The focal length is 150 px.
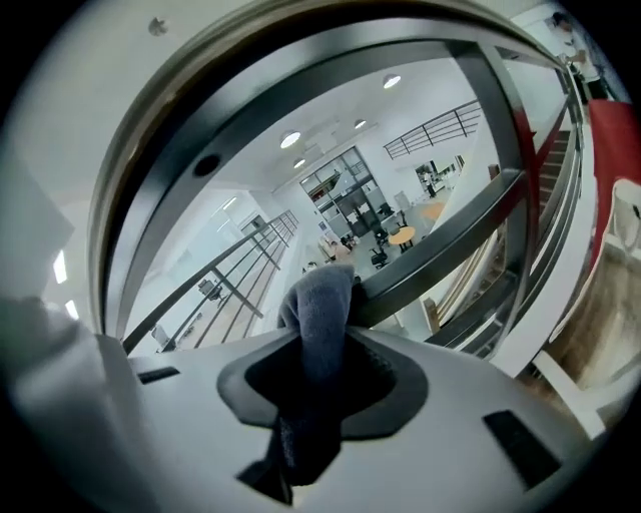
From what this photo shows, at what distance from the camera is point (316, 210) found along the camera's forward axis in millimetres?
8511

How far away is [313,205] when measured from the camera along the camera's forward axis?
8.43 m

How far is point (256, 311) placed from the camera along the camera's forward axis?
1.84 m

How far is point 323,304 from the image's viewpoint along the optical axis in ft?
0.36

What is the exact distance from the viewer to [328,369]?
0.10 m

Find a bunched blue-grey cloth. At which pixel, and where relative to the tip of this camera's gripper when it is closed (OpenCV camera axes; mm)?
[318,306], offset (5, -13, 3)

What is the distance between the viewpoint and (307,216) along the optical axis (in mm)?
8523

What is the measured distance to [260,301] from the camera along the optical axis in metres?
2.12
